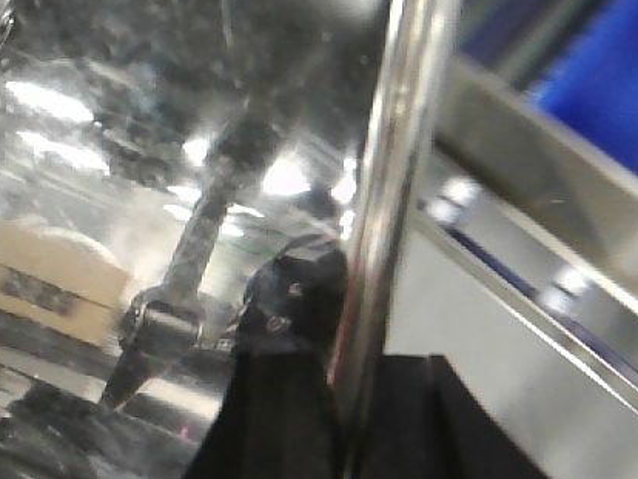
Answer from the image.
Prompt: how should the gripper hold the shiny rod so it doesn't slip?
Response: keep a firm, even grip on it and move slowly, since smooth surfaces can slide.

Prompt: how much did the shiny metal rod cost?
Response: can't tell from a photo

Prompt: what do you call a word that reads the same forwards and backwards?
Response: it's called a palindrome, like "level".

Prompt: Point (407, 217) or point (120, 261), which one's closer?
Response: It looks like point (407, 217) is nearer.

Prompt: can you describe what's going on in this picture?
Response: it's a blurry close-up of a shiny rod held between dark gripper fingers at the bottom. behind it on the left there's a glossy, see-through looking surface with bright reflections and a tan patch. on the right there are pale metallic-looking edges and a bit of bright blue in the corner.

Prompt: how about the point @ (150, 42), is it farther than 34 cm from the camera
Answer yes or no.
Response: no

